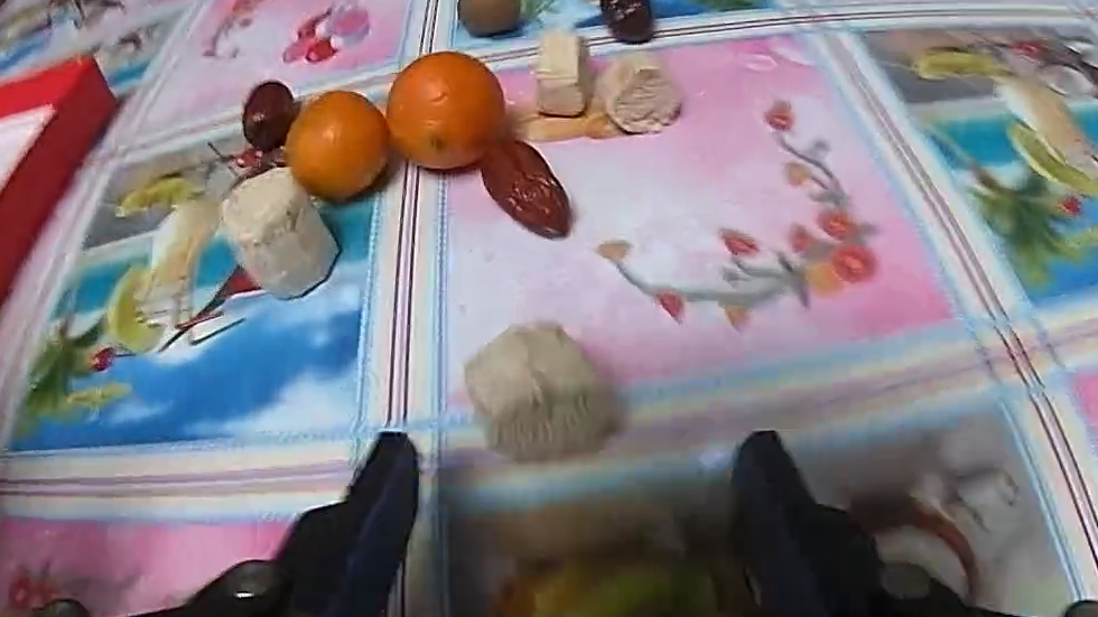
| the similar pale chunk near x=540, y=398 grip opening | 2.3 cm |
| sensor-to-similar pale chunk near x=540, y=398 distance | 11.7 cm |
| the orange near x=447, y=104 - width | 3.1 cm |
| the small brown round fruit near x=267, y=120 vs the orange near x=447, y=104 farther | the small brown round fruit |
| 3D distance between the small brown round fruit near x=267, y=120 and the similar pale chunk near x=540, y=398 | 14.3 cm |
